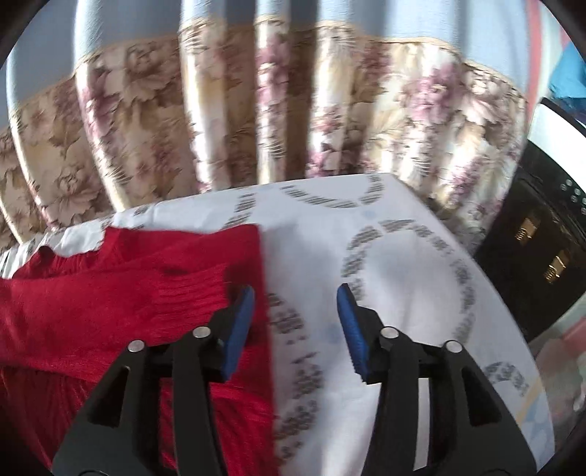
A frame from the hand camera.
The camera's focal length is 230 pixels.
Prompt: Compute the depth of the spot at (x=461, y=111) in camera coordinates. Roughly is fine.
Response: I'd estimate 29 cm.

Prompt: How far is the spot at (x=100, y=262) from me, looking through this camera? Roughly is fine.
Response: Looks like 17 cm.

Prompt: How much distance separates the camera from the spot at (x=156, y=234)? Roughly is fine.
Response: Roughly 21 cm.

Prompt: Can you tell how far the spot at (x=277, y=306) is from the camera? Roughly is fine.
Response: About 18 cm.

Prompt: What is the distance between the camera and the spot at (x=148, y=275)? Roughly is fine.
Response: Maybe 15 cm.

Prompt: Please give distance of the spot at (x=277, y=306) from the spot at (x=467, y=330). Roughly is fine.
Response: The distance is about 18 cm.

